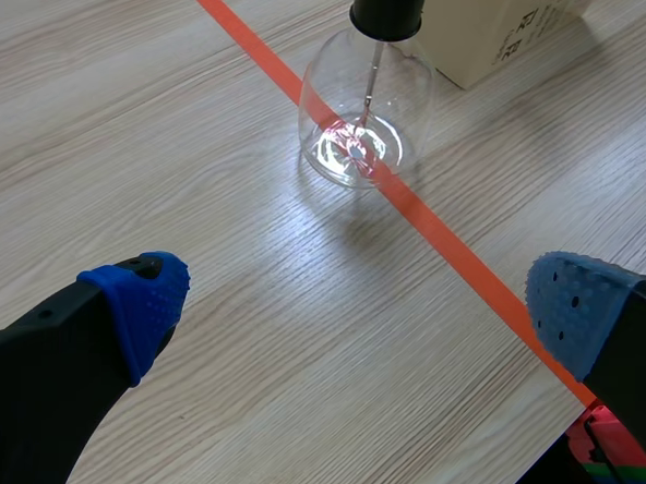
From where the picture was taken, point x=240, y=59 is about 15.0 in away.
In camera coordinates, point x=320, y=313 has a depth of 11.1 in.
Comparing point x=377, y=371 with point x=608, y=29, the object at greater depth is point x=608, y=29.
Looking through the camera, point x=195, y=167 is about 12.9 in away.
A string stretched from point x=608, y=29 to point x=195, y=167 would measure 16.3 in.
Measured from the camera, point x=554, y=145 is 13.8 in away.
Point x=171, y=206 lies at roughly 12.3 in from the camera.
